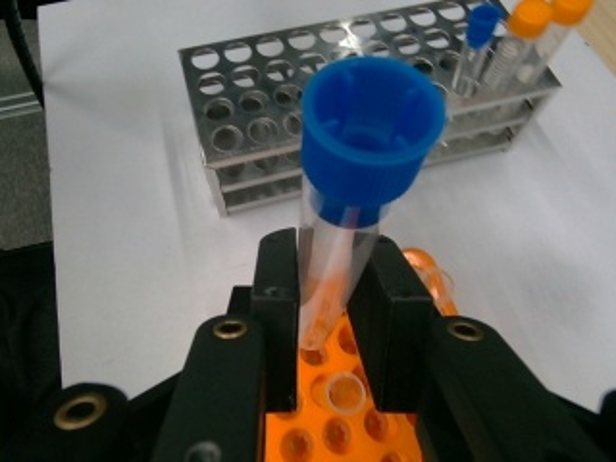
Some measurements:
Determine whether point (x=362, y=206) is positioned farther from the camera than point (x=514, y=185). (Y/N)

N.

Point (x=549, y=39) is how far from the camera?

26.4 cm.

how far away is the blue-capped tube at pixel (x=349, y=183) from the camera in this shot

5.1 cm.

Which of the two, point (x=385, y=405) or point (x=158, y=360), is further from the camera?

Point (x=158, y=360).

Estimate the distance from the camera to point (x=172, y=66).

37.9 cm.

How far does point (x=172, y=66) sit from the blue-capped tube at pixel (x=349, y=183)?

38.3 cm.

